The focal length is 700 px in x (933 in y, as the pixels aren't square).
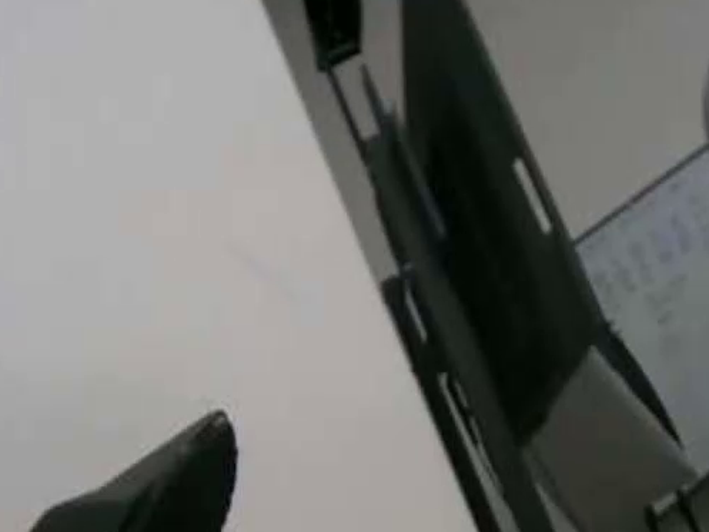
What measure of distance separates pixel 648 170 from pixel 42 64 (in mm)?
2567

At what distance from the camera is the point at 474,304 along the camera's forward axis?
110.9 cm

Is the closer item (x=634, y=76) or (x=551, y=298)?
(x=551, y=298)

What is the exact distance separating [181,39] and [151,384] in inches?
14.45

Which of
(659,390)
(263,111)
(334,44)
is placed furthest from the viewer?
(659,390)

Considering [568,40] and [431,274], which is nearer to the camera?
[431,274]

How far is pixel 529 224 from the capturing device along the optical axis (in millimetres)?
874

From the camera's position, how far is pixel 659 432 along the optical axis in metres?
1.702

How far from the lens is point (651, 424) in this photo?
5.583 ft

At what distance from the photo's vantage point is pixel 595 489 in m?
1.948

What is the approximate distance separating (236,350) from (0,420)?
291 millimetres

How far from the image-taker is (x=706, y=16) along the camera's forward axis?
3.085 metres

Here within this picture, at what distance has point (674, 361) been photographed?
2699 mm

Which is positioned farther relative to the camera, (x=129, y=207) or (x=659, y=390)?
(x=659, y=390)

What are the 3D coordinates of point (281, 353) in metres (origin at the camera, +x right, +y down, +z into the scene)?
(-0.089, 0.085, 0.900)

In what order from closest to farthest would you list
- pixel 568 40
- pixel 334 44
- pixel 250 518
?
pixel 250 518
pixel 334 44
pixel 568 40

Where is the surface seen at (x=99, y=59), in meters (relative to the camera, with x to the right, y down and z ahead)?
(-0.343, -0.209, 1.028)

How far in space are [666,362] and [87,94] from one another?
2.403m

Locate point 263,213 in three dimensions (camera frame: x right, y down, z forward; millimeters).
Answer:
(-116, -50, 951)

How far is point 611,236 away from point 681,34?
852 millimetres

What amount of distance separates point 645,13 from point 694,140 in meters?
0.515

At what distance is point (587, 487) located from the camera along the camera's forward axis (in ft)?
6.443

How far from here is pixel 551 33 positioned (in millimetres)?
3156
